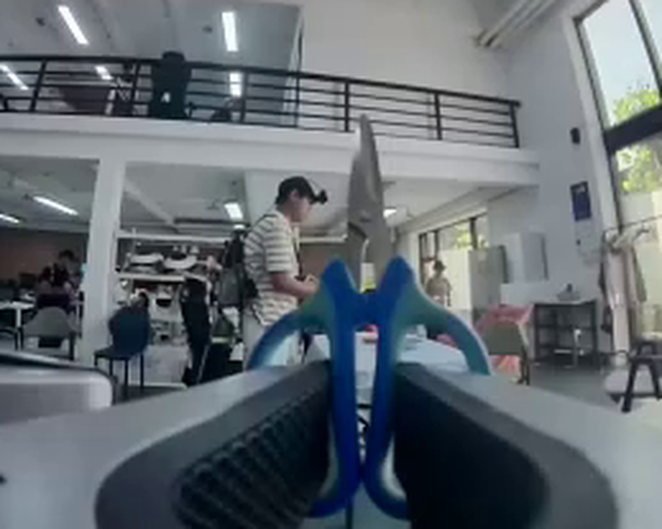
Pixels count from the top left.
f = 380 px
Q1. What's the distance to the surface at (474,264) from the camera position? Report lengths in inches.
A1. About 232.8 inches.

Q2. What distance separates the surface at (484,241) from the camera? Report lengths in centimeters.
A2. About 625.7 centimeters.

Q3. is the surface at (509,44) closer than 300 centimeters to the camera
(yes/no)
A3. No.

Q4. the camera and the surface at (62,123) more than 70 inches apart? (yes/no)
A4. Yes.

